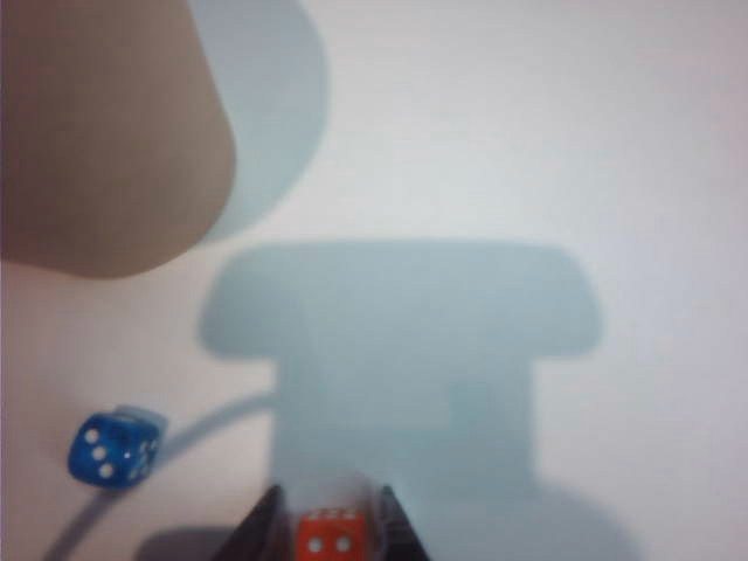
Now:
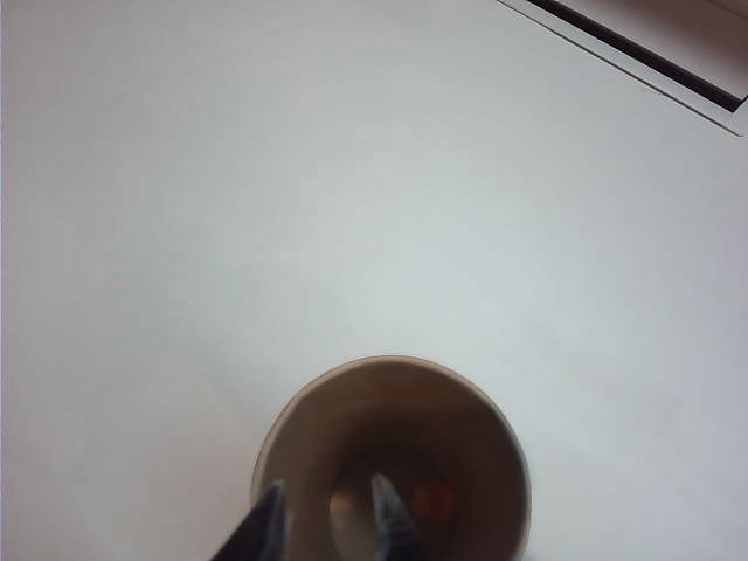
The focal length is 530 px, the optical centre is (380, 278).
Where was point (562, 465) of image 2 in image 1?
[440, 60]
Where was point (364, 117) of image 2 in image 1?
out of view
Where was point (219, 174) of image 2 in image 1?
out of view
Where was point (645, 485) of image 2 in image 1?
[592, 76]
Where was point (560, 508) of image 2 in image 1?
[434, 131]
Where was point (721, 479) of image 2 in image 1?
[729, 54]
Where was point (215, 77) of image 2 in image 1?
out of view
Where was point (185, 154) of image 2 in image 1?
out of view
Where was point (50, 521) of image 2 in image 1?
out of view
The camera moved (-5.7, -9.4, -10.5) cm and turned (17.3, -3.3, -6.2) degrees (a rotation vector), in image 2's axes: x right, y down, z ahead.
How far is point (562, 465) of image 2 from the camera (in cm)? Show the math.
In image 1: (440, 60)
Lens distortion: small
Corrected for the turn = (440, 60) rotated by (-17.3, 3.3, 6.2) degrees = (479, 238)
Shift in y = 238 - 465 = -227 px
Pixels from centre = 238 - 278 = -40 px
Depth = (focal length * move down - pixels from centre * move ahead) / shift = (530 * (-9.4) - (-40) * (-10.5)) / (-227) = (-4982 - 420) / (-227) = -5402 / (-227) = 23.8 cm
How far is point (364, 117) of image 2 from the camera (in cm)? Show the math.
In image 1: out of view, so can't triangulate
Estimated depth ~ 34.6 cm
